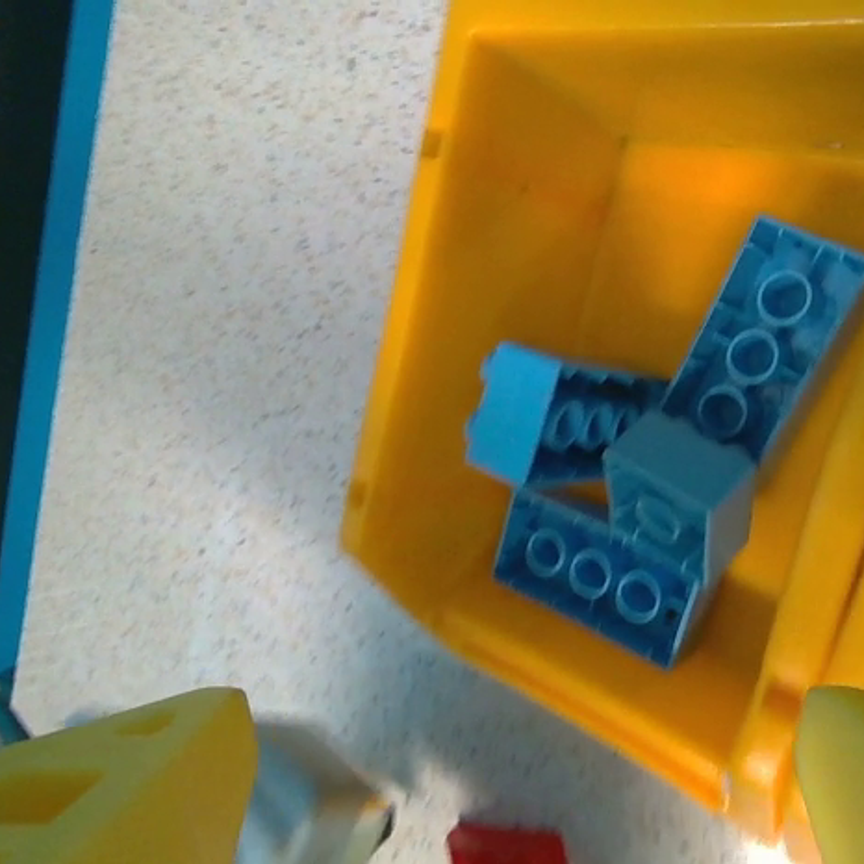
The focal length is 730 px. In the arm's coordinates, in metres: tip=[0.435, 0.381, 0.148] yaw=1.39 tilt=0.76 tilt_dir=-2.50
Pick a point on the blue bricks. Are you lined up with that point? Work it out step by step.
Blue bricks: pixel (612, 557)
Spot straight below the gripper: (792, 587)
Offset right in the picture ≈ -0.044 m
Offset up in the picture ≈ 0.007 m
Picture right, in the arm's axes = (cos(yaw), sin(yaw)) = (cos(1.39), sin(1.39)) = (0.180, 0.984)
Picture up, in the arm's axes = (-sin(yaw), cos(yaw)) = (-0.984, 0.180)
Move = offset right × picture right + offset up × picture up = -0.044 × (0.180, 0.984) + 0.007 × (-0.984, 0.180) = (-0.015, -0.042) m
Target = tip + move = (0.435, 0.381) + (-0.015, -0.042) = (0.420, 0.339) m
Distance to move = √((-0.015)² + (-0.042)²) = 0.045 m
Lined up (within 0.02 m)? 0.045 ≥ 0.02, so no
